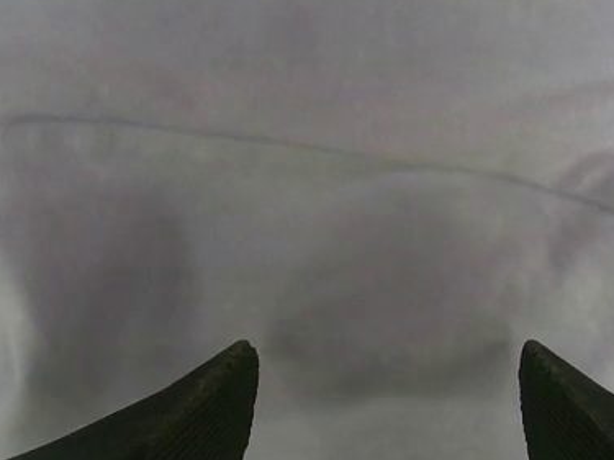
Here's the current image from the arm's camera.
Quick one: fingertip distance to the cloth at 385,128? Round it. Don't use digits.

two inches

